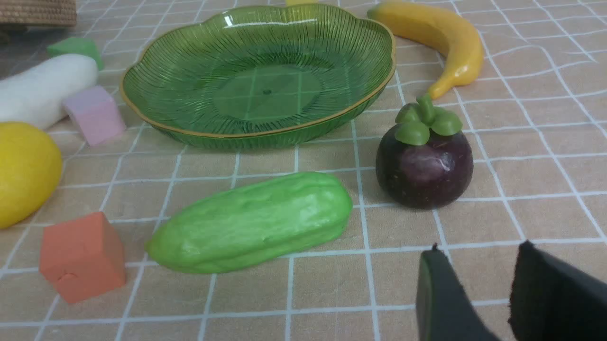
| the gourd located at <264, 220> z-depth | 244 mm |
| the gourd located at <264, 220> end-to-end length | 124 mm |
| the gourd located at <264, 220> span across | 47 mm |
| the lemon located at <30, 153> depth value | 304 mm |
